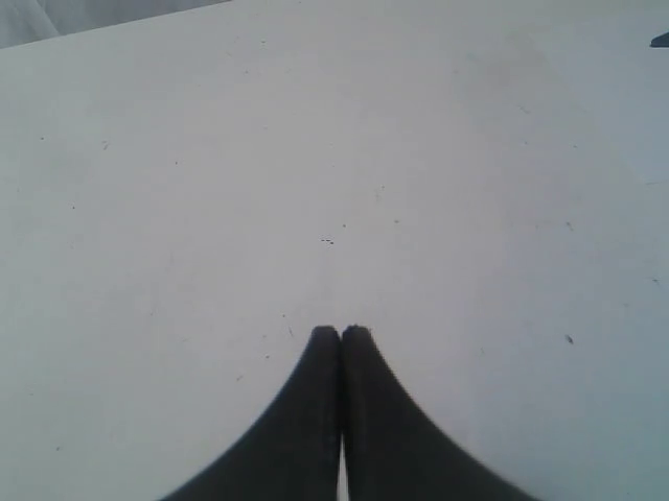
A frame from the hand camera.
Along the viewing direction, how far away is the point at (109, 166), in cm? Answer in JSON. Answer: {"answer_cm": 39.7}
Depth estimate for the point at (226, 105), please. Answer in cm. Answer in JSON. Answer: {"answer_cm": 43.6}
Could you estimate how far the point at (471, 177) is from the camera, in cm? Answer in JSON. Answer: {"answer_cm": 32.2}
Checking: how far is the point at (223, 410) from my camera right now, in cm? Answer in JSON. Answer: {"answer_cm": 23.6}
